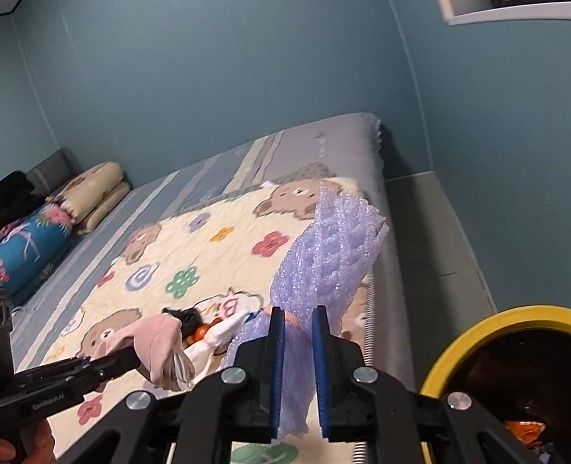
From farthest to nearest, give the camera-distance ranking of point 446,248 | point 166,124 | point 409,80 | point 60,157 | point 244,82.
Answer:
point 60,157, point 166,124, point 244,82, point 409,80, point 446,248

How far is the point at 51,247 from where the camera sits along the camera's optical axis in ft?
4.477

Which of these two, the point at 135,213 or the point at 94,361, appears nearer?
the point at 94,361

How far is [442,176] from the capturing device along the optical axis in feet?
4.680

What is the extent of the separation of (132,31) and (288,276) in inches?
83.99

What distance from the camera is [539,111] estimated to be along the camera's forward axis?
0.352 metres

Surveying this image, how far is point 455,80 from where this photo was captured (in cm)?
77.1

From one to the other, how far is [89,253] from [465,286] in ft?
5.544

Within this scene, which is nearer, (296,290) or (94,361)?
(296,290)

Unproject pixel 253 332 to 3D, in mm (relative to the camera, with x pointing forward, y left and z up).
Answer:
(138, 15, -47)

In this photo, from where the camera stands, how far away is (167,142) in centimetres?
192.6

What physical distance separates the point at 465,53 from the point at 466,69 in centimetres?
5.6

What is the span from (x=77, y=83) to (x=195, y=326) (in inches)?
90.59

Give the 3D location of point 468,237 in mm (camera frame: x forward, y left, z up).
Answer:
(1093, -738, -20)

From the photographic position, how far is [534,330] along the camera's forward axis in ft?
0.857

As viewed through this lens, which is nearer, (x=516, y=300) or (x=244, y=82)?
(x=516, y=300)

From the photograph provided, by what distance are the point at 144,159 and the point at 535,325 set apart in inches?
90.34

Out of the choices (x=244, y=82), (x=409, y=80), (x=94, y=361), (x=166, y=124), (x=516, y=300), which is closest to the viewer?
(x=94, y=361)

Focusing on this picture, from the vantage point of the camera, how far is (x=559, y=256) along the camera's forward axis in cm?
37.9

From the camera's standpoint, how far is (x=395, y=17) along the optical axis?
4.065 feet

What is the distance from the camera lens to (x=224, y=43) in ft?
4.916

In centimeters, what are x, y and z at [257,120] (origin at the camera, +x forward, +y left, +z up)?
(174.3, 17.0, 66.1)

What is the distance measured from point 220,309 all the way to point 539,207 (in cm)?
64.5
